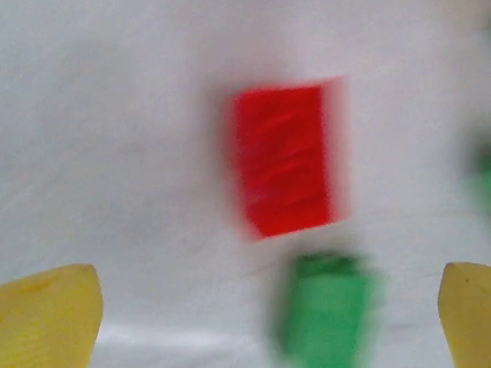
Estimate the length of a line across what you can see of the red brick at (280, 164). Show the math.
Actual span ≈ 4.7 cm
Opposite edges: (275, 88), (285, 233)
Span in pixels = sqrt((285 - 275)^2 + (233 - 88)^2) = 145 px
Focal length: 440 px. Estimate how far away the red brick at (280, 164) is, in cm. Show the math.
Depth = focal length * actual span / span in pixels = 440 * 4.7 / 145 = 14.3 cm
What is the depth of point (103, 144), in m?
0.14
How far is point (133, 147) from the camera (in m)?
0.14
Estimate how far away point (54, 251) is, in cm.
13.8
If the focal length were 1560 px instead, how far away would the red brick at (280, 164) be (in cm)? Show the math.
Depth = focal length * actual span / span in pixels = 1560 * 4.7 / 145 = 50.6 cm
